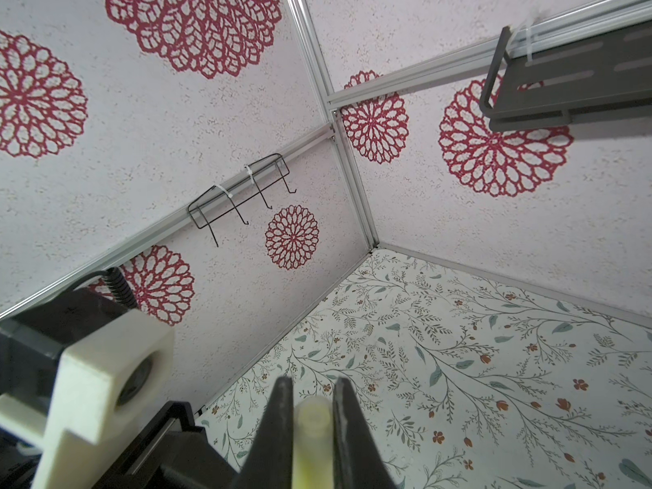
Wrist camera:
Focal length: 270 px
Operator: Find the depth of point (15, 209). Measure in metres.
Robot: about 0.426 m
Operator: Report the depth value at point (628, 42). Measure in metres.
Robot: about 0.302 m
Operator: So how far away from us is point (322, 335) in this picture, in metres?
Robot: about 0.659 m
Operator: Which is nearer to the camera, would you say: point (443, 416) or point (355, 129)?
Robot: point (443, 416)
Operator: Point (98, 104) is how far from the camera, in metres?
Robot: about 0.461 m
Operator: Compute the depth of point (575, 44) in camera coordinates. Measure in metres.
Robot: about 0.337 m
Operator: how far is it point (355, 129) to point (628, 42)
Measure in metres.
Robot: about 0.495 m
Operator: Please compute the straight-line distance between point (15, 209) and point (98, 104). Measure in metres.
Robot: about 0.213 m
